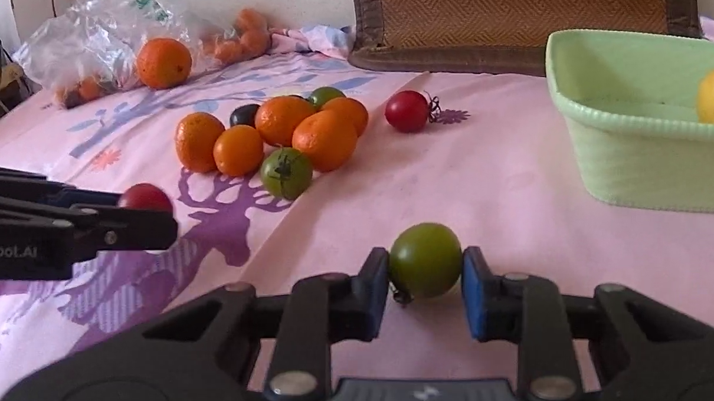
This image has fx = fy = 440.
[INFO] width (the red tomato near (408, 109)) (millimeters): 29
[INFO] the green tomato near (425, 253) or the light green basket in front: green tomato
[INFO] range to the red tomato near (408, 109) (millimeters): 282
